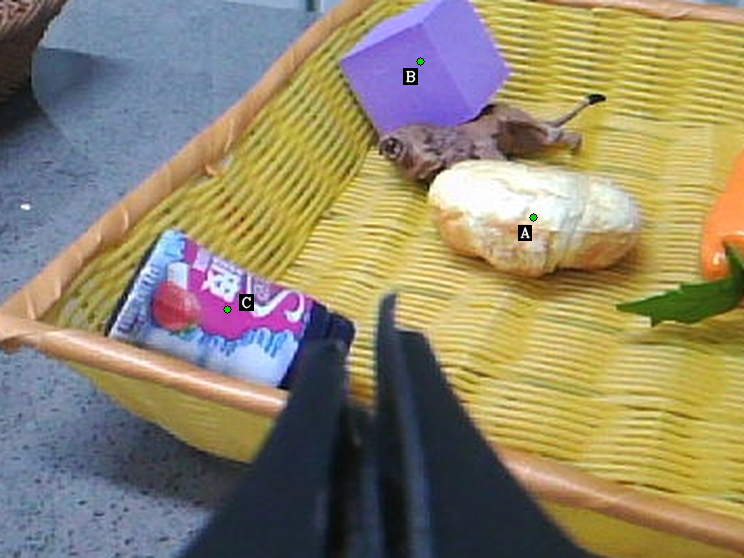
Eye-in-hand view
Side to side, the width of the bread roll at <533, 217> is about 5.0 cm.
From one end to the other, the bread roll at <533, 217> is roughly 9.4 cm.
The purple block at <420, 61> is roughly 8.1 cm across.
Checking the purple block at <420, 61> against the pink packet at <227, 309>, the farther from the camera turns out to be the purple block.
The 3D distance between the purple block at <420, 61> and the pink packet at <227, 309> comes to 21.9 cm.
